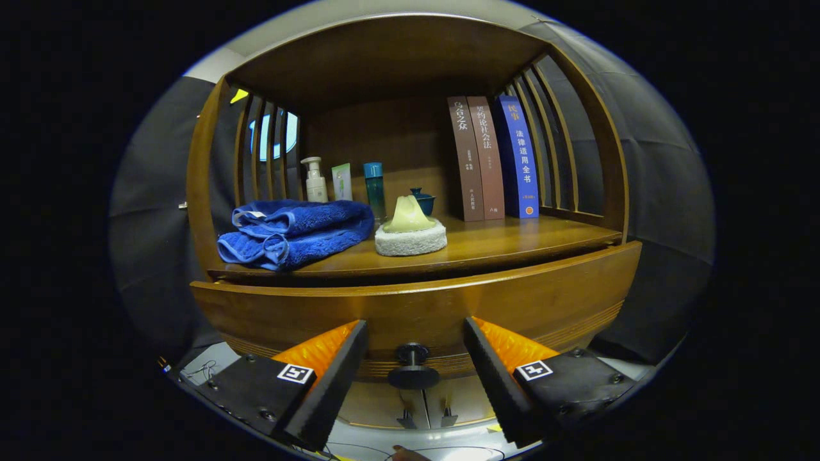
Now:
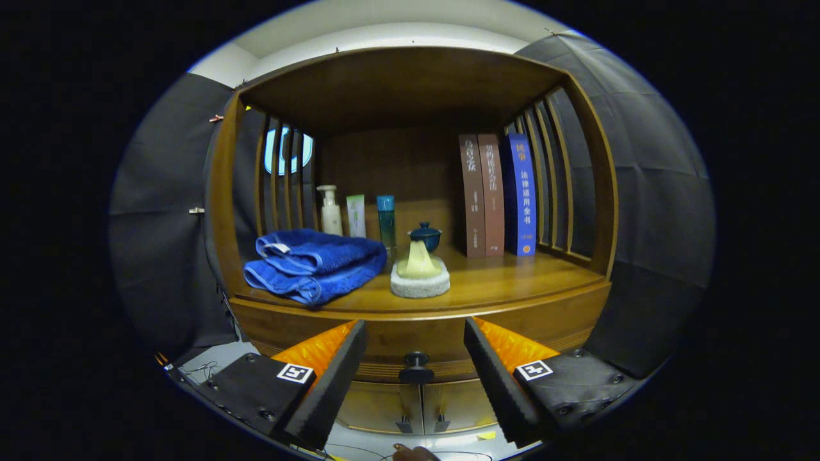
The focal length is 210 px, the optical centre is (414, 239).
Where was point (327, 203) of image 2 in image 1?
[312, 175]
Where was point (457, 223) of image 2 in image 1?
[452, 191]
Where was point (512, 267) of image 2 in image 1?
[515, 227]
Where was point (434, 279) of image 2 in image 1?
[427, 231]
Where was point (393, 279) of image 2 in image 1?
[378, 235]
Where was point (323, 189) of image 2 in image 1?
[307, 162]
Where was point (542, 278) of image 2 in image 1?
[551, 234]
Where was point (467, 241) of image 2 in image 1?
[464, 203]
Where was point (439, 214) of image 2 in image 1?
[432, 182]
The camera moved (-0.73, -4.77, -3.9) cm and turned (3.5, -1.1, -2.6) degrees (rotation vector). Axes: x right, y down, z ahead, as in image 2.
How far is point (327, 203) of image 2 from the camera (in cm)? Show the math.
Same point in image 1: (312, 175)
Lens distortion: too large to triangulate
Depth by eye: about 45.3 cm
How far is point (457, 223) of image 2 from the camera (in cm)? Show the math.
Same point in image 1: (452, 191)
Lens distortion: too large to triangulate
Depth by eye: about 54.0 cm
